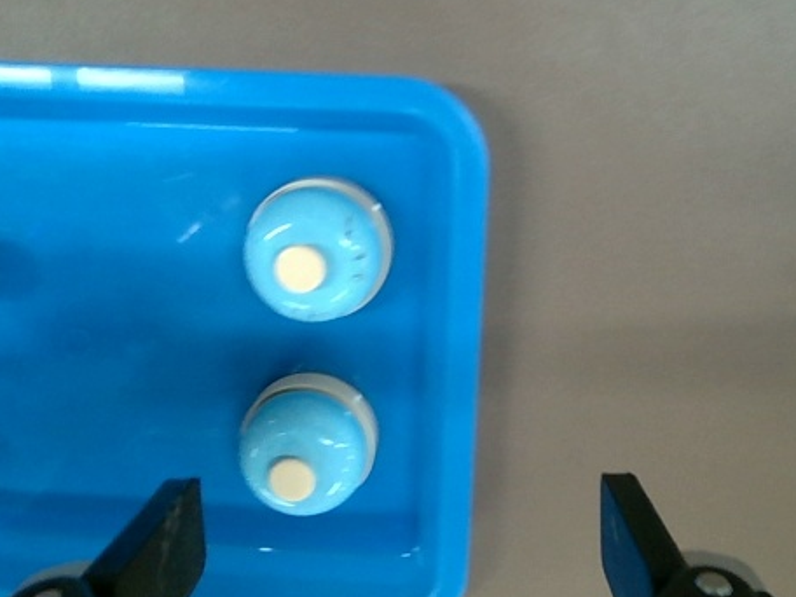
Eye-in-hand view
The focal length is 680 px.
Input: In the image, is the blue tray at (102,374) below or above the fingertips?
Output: Above.
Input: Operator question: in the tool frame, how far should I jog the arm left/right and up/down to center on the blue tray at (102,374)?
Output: Left by 15.6 cm, down by 2.4 cm.
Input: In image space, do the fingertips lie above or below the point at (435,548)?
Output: Above.
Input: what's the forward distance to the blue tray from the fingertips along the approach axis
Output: 16.5 cm.
